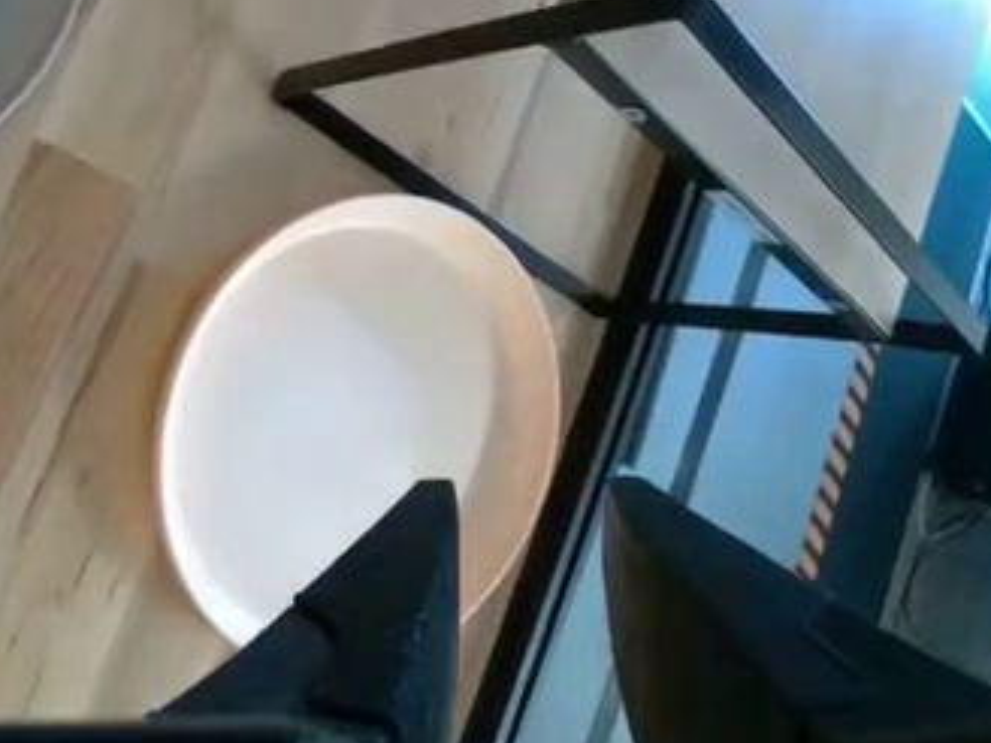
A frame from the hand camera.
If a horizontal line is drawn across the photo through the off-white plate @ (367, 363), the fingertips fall below it.
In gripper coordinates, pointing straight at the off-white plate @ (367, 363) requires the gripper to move down.
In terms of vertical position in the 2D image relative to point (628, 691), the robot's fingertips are further up.
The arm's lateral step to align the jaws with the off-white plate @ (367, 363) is 1.7 inches to the left.
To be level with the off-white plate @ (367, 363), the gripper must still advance 10.7 inches.
